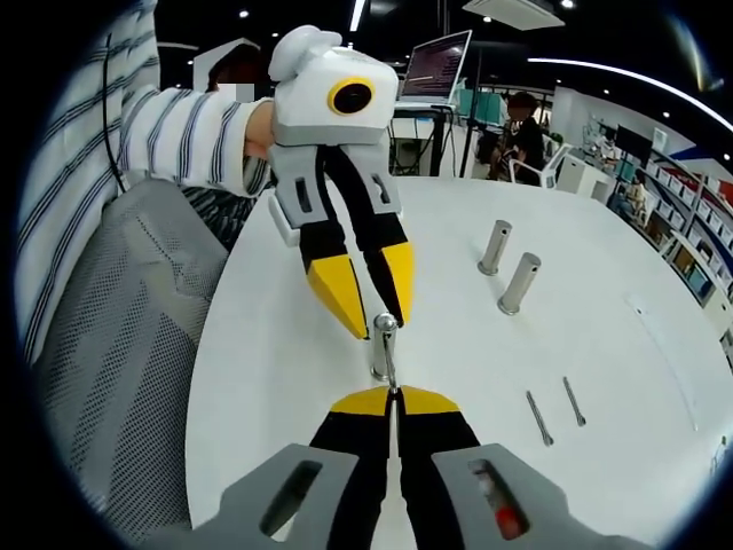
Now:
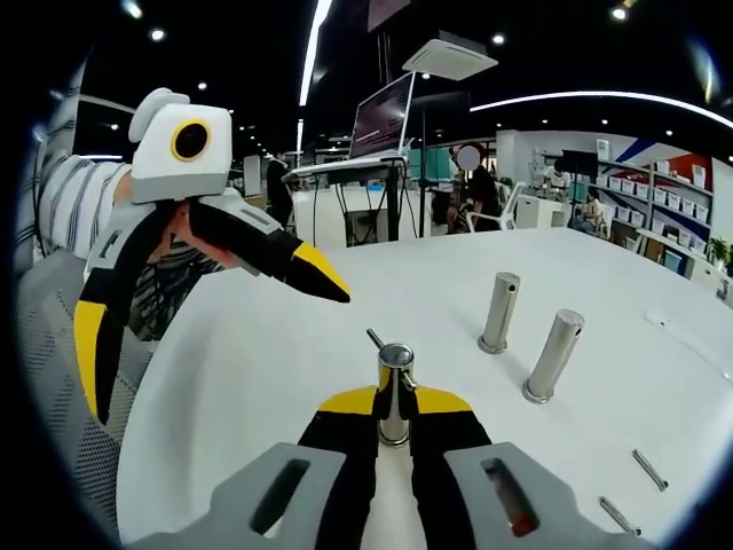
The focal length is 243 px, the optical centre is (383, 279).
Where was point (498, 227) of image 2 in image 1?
[538, 181]
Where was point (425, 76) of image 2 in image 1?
[486, 19]
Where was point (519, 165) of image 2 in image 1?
[573, 125]
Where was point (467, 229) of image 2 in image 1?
[508, 175]
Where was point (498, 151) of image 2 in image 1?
[554, 106]
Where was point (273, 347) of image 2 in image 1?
hidden
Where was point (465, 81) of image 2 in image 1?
[528, 33]
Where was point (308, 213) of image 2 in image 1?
hidden
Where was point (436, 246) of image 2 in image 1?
[469, 188]
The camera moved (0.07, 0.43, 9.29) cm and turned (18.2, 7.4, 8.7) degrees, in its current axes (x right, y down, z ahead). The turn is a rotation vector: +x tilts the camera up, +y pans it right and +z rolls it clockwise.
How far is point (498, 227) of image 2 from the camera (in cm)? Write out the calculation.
Same point in image 1: (538, 181)
Lens distortion: too large to triangulate
Estimated depth ≈ 178.9 cm
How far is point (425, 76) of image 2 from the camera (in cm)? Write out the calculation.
Same point in image 1: (486, 19)
Lens distortion: too large to triangulate
Estimated depth ≈ 259.7 cm
